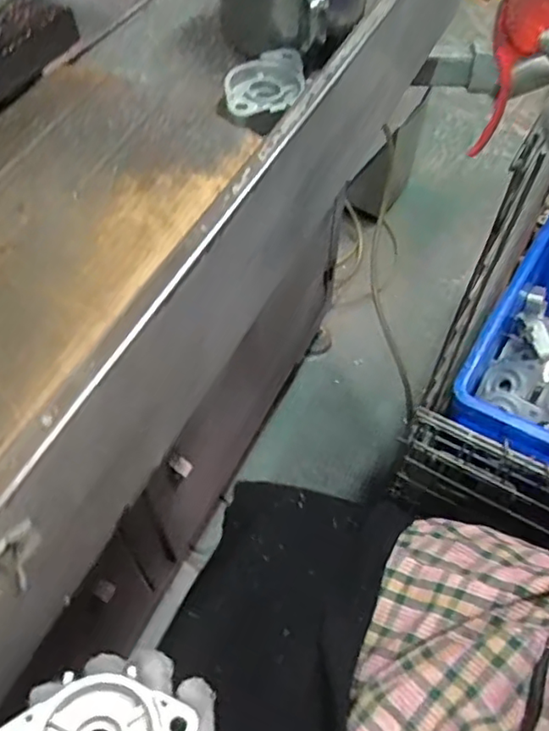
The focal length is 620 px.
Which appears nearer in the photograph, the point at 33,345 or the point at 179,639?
the point at 33,345

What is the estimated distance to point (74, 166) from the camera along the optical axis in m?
0.434

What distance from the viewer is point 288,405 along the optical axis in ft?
4.264

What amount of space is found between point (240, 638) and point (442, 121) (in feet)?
5.470

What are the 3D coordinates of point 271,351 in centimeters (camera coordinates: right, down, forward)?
(-0.4, -2.3, 104.5)

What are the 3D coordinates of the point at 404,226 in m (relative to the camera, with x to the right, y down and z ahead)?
(0.343, -0.365, 1.625)

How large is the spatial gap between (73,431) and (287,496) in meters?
0.363

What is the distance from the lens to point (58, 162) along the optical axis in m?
0.435

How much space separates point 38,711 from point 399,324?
4.047ft

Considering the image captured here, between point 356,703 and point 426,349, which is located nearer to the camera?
point 356,703

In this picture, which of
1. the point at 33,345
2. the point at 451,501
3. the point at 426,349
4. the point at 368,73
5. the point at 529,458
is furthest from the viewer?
the point at 426,349

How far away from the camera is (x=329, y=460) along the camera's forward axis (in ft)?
4.197

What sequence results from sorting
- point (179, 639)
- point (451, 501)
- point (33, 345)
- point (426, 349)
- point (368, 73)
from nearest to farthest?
point (33, 345) → point (179, 639) → point (451, 501) → point (368, 73) → point (426, 349)

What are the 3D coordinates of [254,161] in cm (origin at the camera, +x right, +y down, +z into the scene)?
(-1.4, -14.3, 43.7)

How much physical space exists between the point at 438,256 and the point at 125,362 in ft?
4.357

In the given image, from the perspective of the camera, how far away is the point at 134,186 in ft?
1.420

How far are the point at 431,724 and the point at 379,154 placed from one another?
1.189 metres

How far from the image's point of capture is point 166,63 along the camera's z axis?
21.34 inches

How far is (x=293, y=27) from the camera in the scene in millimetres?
521

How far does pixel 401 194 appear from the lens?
1680 mm

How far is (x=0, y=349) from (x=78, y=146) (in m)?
0.164

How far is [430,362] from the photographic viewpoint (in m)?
1.410

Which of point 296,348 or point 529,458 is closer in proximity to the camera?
point 529,458
